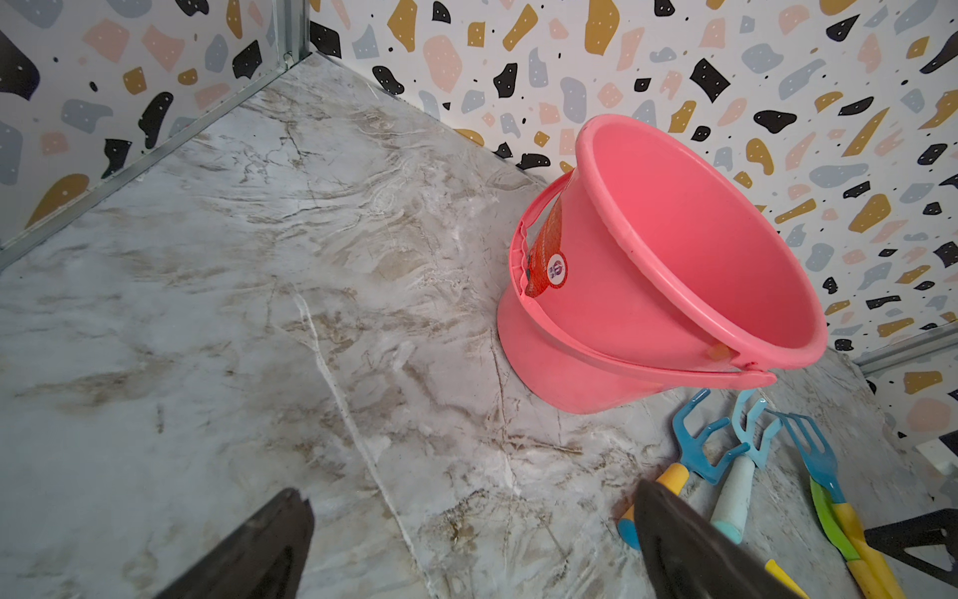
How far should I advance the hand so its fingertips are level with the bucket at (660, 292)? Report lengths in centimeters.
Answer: 10.1 cm
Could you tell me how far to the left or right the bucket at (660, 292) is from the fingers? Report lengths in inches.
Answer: 3.9 in right
